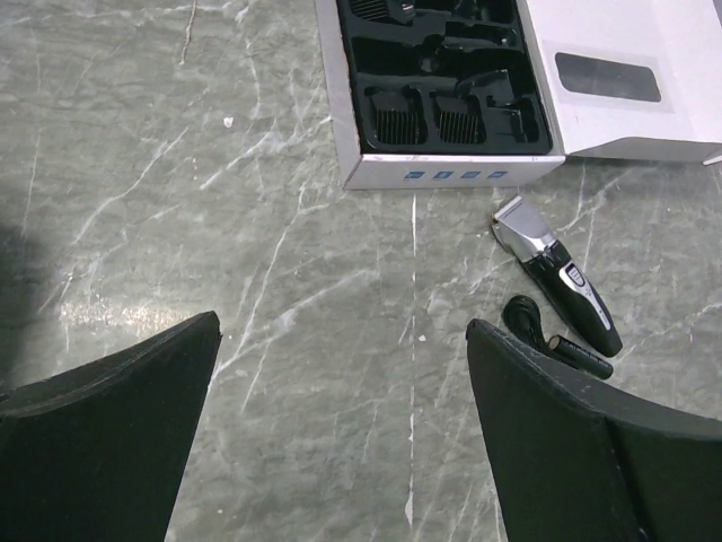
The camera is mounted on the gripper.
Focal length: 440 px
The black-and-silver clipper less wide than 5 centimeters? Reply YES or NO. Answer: YES
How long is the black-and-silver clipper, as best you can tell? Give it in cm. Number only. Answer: 17.9
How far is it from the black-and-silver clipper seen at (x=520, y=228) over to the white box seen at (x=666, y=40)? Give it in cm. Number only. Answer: 33.6
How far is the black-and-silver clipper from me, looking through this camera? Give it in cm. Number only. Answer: 41.5
